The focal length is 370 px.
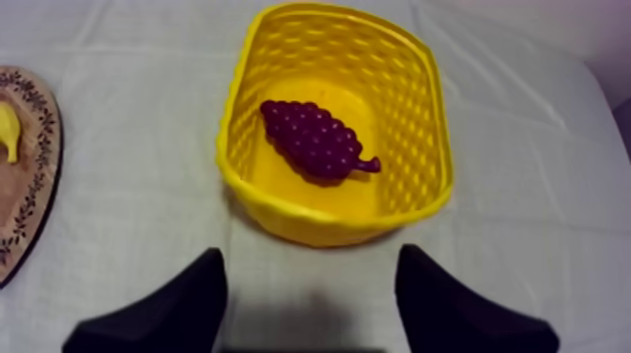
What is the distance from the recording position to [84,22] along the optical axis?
1.268 ft

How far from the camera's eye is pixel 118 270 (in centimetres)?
28.3

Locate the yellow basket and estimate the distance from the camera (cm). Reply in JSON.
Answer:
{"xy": [329, 225], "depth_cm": 23.7}

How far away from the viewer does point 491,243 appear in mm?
377

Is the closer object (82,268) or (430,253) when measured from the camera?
(82,268)

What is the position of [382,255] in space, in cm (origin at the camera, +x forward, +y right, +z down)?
(34.5, 5.5, 7.5)

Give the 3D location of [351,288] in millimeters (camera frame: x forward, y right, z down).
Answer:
(325, 24, 102)

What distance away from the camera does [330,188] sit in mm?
362

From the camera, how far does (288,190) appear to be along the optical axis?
1.152 feet

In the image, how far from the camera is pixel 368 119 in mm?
404

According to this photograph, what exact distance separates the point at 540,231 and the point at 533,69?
31.2 cm

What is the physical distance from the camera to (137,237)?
30.0cm

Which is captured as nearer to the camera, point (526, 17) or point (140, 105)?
point (140, 105)

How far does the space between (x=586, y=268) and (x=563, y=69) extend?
40.2 cm

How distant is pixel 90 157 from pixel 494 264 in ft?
1.468

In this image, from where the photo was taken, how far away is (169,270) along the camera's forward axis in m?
0.295

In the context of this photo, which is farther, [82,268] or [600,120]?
[600,120]

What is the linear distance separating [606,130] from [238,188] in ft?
2.192
